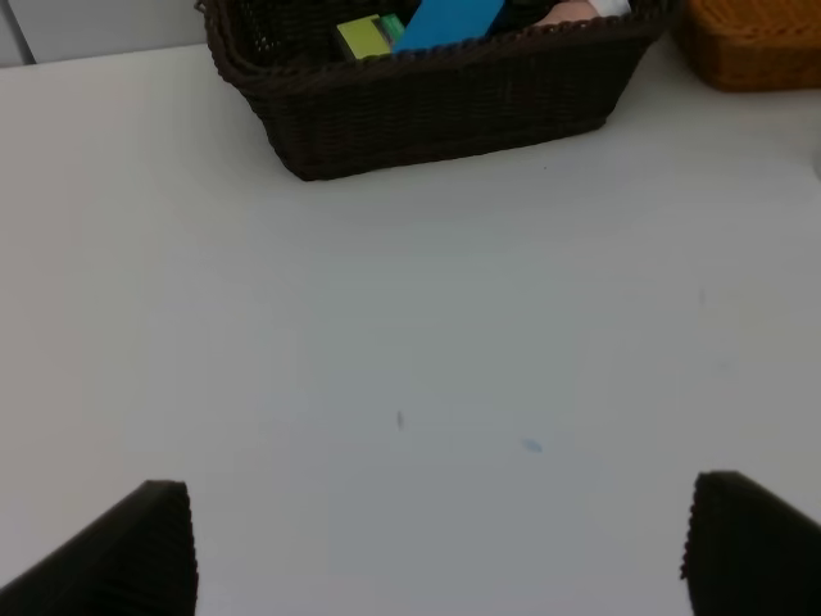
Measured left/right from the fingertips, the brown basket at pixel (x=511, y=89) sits 5.8 centimetres right.
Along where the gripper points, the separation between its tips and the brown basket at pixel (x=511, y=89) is 40.4 centimetres.
